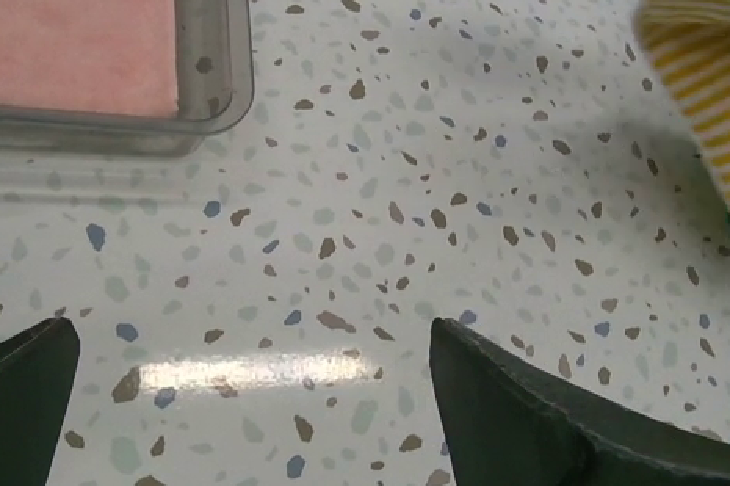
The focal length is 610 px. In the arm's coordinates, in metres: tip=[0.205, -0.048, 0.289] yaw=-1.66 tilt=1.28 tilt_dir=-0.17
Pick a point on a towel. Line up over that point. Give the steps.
Towel: pixel (707, 3)
Where the gripper would land: (154, 438)
Offset right in the picture ≈ 0.335 m
Offset up in the picture ≈ 0.274 m
Picture right, in the arm's axes = (cos(yaw), sin(yaw)) = (cos(-1.66), sin(-1.66)) = (-0.089, -0.996)
Picture up, in the arm's axes = (-sin(yaw), cos(yaw)) = (0.996, -0.089)
Move = offset right · picture right + offset up · picture up = 0.335 · (-0.089, -0.996) + 0.274 · (0.996, -0.089) = (0.243, -0.358) m
New position = tip + move = (0.205, -0.048) + (0.243, -0.358) = (0.448, -0.406) m
Distance to move = √(0.243² + (-0.358)²) = 0.433 m
Already lined up (within 0.02 m)? 0.433 ≥ 0.02, so no
